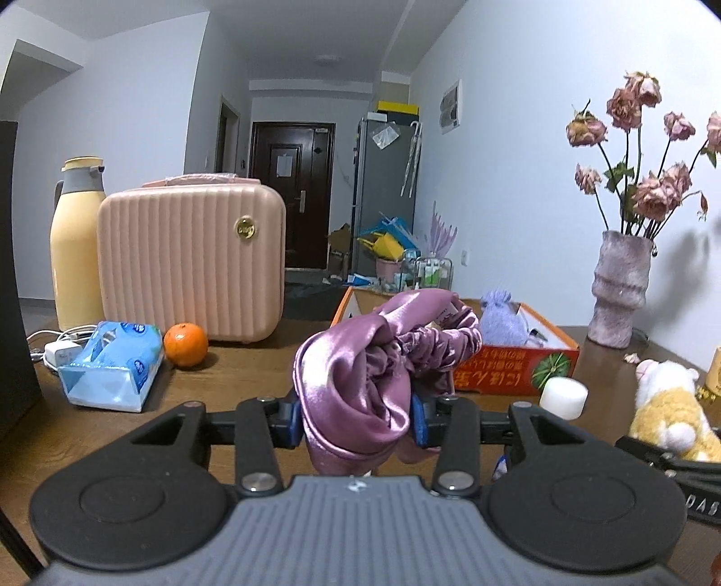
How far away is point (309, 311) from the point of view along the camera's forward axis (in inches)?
50.37

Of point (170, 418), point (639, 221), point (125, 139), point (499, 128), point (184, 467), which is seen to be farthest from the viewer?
point (125, 139)

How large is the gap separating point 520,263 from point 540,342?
1.036 meters

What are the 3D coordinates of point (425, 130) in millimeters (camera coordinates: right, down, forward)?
(594, -1527, 2697)

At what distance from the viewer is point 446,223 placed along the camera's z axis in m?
2.252

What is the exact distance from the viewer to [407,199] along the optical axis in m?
3.022

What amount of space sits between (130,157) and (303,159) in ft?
8.804

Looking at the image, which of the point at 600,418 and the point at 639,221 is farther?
the point at 639,221

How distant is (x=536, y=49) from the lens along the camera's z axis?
39.58 inches

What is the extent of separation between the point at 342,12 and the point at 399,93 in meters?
1.305

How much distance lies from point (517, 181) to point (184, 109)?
97.03 inches

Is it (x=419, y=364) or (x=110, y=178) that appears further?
(x=110, y=178)

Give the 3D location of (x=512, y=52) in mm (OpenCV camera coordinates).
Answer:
(758, -1225, 1198)

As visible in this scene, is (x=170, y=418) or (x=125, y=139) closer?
(x=170, y=418)

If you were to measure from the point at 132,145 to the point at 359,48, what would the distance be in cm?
247.6

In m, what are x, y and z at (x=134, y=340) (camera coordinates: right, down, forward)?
(-0.269, 0.047, 0.337)

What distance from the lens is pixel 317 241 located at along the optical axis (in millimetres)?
4799

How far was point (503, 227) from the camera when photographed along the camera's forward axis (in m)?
1.490

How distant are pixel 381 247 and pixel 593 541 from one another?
2751 mm

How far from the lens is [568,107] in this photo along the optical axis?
0.904 m

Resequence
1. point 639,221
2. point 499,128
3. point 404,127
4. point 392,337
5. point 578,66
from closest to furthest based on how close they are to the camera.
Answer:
point 392,337 → point 639,221 → point 578,66 → point 499,128 → point 404,127

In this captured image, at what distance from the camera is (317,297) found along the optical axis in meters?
1.287

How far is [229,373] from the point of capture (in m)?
0.410
